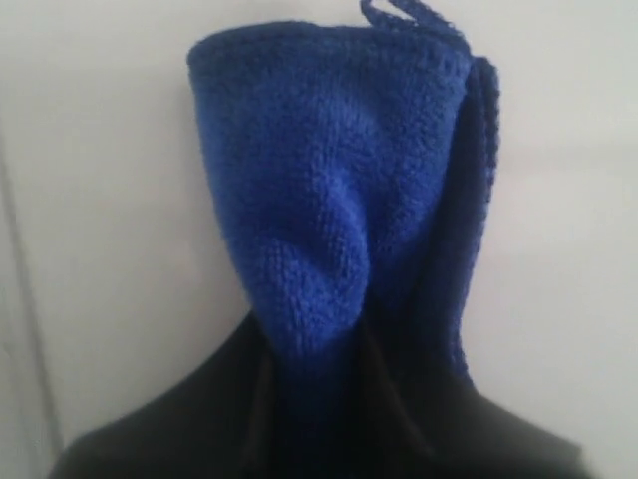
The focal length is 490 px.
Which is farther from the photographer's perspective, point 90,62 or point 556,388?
point 556,388

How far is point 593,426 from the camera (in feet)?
0.577

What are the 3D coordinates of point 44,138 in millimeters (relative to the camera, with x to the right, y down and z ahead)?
(-68, -20, 123)

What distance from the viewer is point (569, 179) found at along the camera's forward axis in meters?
0.175

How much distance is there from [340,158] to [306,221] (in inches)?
0.56

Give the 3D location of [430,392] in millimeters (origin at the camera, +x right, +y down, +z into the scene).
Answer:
(17, 27, 75)

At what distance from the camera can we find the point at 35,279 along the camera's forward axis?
122 millimetres

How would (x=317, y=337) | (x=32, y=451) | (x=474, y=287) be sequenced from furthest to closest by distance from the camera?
1. (x=474, y=287)
2. (x=32, y=451)
3. (x=317, y=337)

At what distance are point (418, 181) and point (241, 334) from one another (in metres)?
0.050

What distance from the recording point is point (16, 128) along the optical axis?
12.2 centimetres

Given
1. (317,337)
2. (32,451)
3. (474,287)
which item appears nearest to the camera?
(317,337)

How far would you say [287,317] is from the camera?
96mm

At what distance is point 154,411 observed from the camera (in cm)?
6.7

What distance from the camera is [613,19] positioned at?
0.184m

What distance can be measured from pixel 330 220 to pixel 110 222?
64 millimetres

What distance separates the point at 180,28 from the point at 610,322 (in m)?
0.175

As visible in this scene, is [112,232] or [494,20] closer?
[112,232]

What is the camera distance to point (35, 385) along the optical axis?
0.121 meters

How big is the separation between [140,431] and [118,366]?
74mm

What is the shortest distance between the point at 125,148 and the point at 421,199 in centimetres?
7.7

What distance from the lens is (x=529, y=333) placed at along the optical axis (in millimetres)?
168

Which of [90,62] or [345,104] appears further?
[90,62]

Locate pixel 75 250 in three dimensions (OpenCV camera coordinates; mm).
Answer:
(-61, 8, 125)
